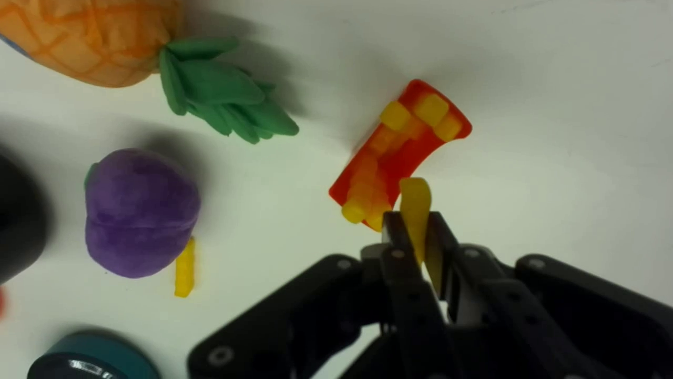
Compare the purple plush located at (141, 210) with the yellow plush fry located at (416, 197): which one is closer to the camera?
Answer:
It's the yellow plush fry.
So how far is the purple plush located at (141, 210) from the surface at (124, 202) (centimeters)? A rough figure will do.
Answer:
It's about 1 centimeter.
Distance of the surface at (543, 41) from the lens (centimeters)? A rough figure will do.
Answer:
Roughly 22 centimeters.
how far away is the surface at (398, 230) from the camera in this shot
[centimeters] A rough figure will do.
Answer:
I'd estimate 15 centimeters.
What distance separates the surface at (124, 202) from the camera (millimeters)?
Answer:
It's roughly 223 millimeters from the lens.
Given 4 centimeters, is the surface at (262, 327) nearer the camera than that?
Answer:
No.
